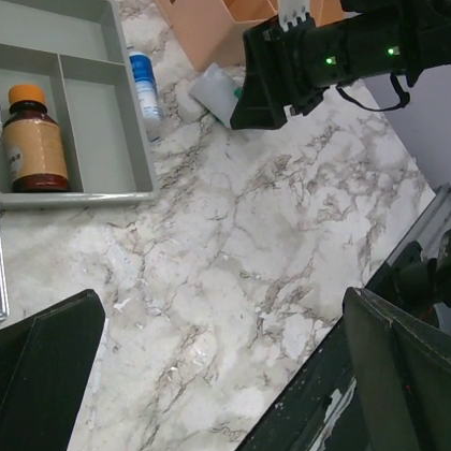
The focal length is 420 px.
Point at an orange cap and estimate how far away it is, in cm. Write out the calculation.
Position in the image: (25, 91)
Edges: (9, 94), (43, 94)
Size in pixels = 43 - 9 = 34 px
Real size ~ 2.7 cm
Distance from the camera = focal length * real size / size in pixels = 420 * 2.7 / 34 = 33.4 cm
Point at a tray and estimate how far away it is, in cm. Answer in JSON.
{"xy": [48, 34], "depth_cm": 42.4}
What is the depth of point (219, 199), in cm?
48.5
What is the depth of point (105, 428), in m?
0.341
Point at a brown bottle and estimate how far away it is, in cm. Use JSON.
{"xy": [31, 137], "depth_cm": 33.5}
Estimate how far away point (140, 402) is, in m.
0.363
